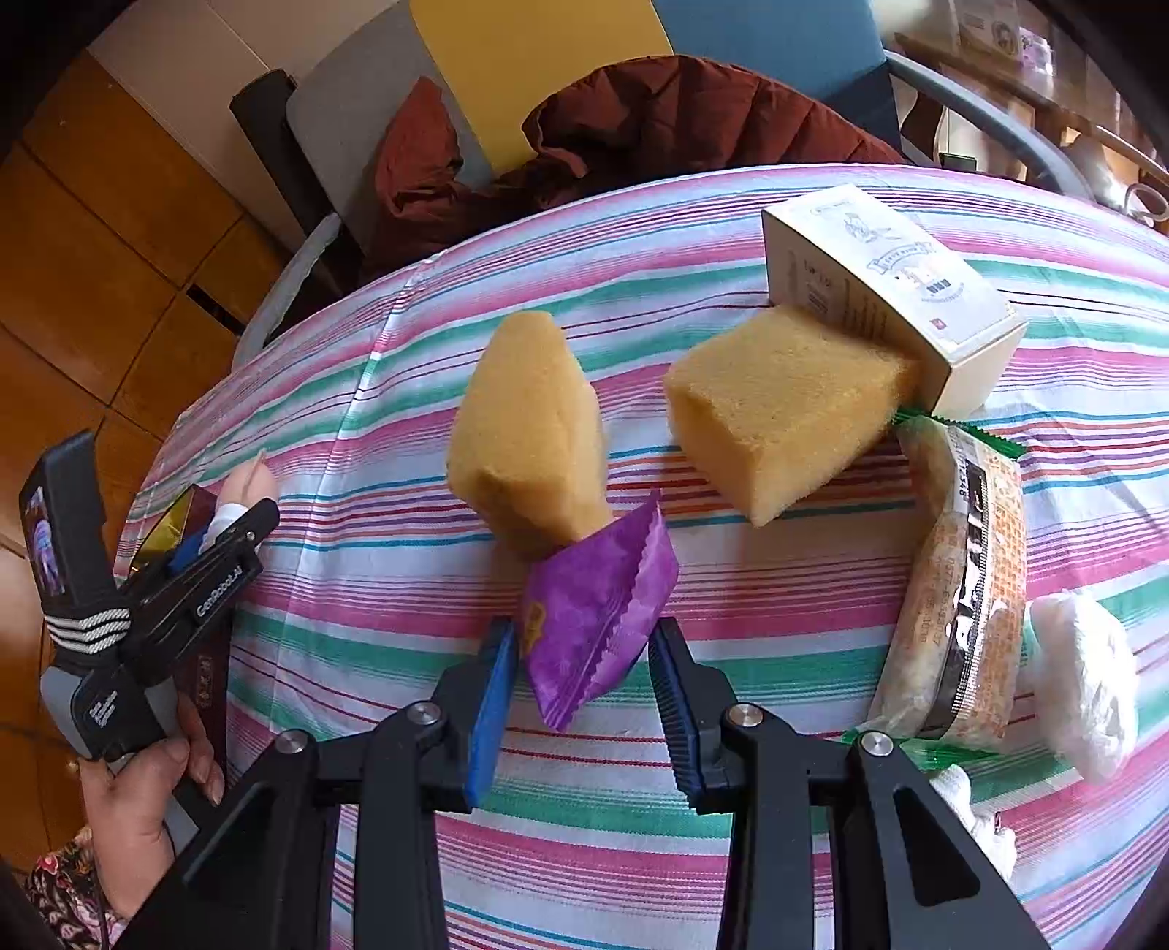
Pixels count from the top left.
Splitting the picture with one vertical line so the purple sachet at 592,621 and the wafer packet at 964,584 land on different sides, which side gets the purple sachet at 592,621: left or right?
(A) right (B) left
B
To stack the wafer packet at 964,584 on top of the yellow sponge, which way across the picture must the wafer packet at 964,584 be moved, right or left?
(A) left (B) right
A
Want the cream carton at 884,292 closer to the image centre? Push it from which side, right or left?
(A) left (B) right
B
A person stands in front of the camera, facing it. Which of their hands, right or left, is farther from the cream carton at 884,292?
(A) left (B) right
B
